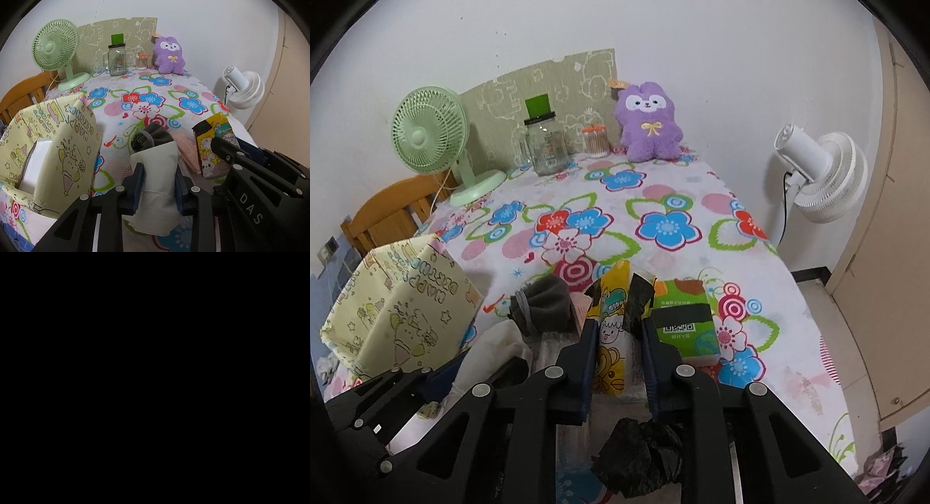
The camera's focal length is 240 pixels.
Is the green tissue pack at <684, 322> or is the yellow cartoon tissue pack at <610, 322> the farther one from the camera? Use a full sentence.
Of the green tissue pack at <684, 322> and the yellow cartoon tissue pack at <610, 322>, the more distant from the viewpoint is the green tissue pack.

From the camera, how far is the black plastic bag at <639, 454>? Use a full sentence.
From the lens, the black plastic bag at <639, 454> is about 0.092 m away.

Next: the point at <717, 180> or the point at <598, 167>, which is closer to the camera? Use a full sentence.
Of the point at <717, 180> and the point at <598, 167>, the shallower in depth is the point at <717, 180>.

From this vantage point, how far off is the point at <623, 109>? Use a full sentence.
The point at <623, 109> lies at roughly 0.449 m from the camera.

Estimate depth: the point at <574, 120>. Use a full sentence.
Relative to the camera, the point at <574, 120> sits at a depth of 0.537 m.

